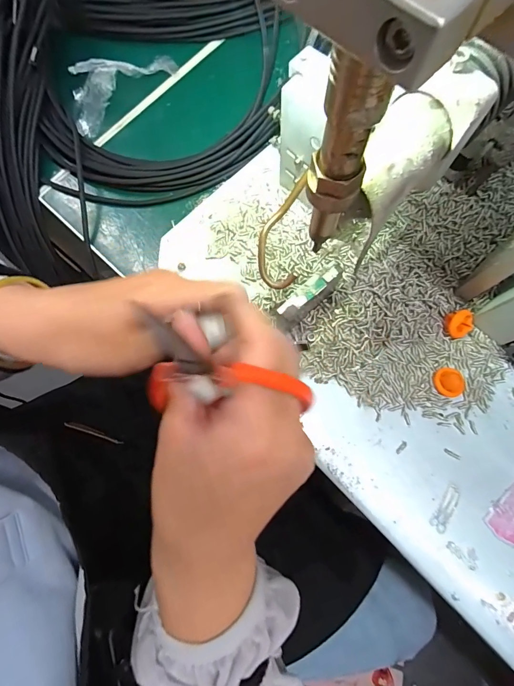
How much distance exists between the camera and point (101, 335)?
0.17 m

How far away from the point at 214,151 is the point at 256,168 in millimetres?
40

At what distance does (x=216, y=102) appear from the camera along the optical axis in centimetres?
34.2

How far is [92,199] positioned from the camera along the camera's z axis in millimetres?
299

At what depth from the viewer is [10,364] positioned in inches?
8.72

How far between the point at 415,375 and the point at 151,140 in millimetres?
317

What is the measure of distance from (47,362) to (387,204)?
0.591 feet

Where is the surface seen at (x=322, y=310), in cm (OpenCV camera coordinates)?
(4.6, -2.3, 25.0)

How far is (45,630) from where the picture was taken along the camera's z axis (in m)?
0.18

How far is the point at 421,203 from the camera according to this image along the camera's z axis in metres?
0.27

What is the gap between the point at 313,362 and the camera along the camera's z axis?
0.25 m

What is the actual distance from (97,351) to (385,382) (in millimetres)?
184

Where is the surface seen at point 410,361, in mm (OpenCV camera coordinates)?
(108, 13, 246)

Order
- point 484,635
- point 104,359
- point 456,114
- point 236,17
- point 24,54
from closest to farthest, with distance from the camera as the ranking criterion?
point 456,114 < point 104,359 < point 484,635 < point 24,54 < point 236,17

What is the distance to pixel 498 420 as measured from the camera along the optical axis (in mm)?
237

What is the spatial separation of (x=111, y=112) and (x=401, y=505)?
0.39 meters

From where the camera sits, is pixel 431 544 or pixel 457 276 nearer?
pixel 431 544

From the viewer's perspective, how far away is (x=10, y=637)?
0.556 feet

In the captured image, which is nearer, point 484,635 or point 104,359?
point 104,359

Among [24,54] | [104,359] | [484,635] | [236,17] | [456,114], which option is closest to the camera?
[456,114]

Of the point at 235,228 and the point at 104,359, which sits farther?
the point at 235,228

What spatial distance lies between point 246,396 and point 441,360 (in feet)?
0.57

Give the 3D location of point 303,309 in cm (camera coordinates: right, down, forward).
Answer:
(3.4, -2.4, 25.2)
